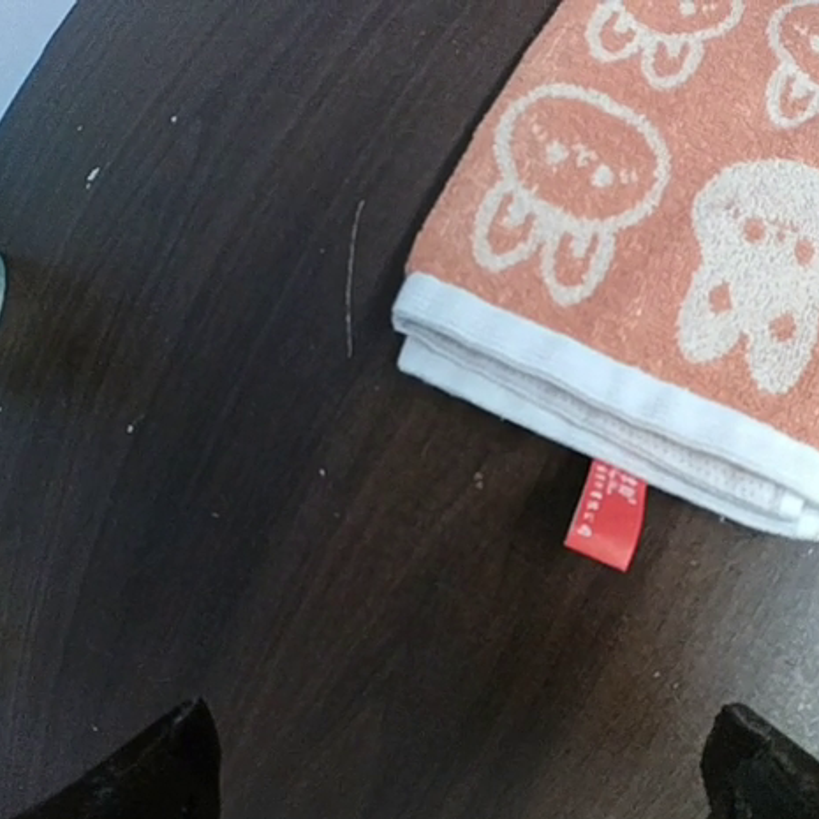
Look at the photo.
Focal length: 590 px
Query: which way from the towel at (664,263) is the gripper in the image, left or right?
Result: left
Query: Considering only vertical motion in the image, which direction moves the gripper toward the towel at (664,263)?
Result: up
